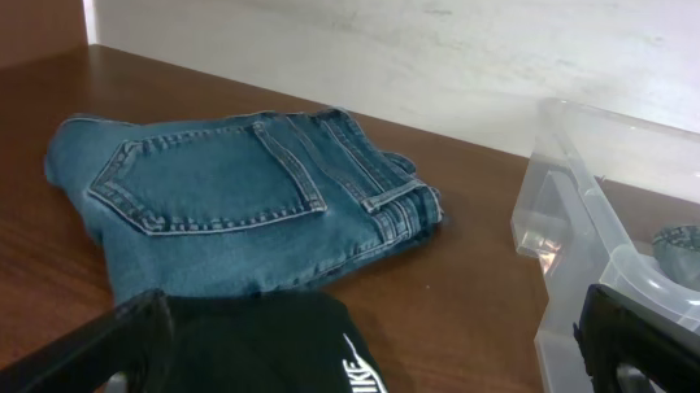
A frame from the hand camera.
Getting the container at (629, 177) to the white logo means moving it which way on screen, right or left?
[A] right [B] left
[B]
Given that the jeans at (242, 205) won't move, must the white logo go left or right to reach it?
[A] left [B] right
[A]
Which horizontal direction in the frame should the gripper slide to get away from the black garment at (277, 343)?
[A] right [B] left
[A]
In the frame, which way do you look from the container at (629, 177) to find the white logo: down or up?
[A] down [B] up
[A]
Which vertical direction in the image leads the gripper toward the black garment at (277, 343)?
[A] down [B] up
[A]
